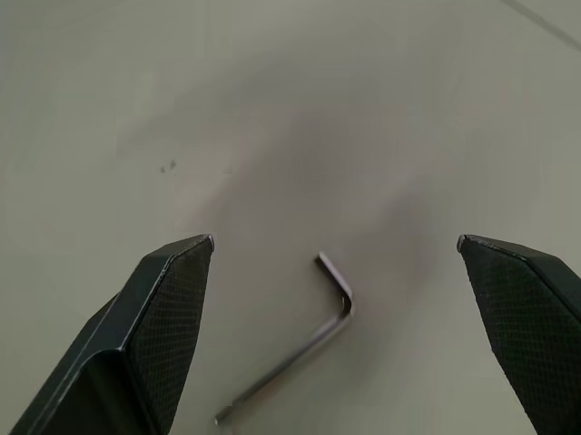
From the lens, the loose hex key at (x=309, y=349) is about 0.13 m away.
The camera is separated from the spot at pixel (x=201, y=244) by 0.09 m.
The camera's distance to the spot at pixel (x=251, y=372) comes out to 0.13 m.
The spot at pixel (x=554, y=304) is at a depth of 0.06 m.
In this photo, of the spot at pixel (x=565, y=331) and the spot at pixel (x=173, y=173), the one closer to the camera is the spot at pixel (x=565, y=331).
The spot at pixel (x=175, y=285) has a depth from the camera of 0.07 m.
The spot at pixel (x=153, y=303) is at a depth of 0.07 m.
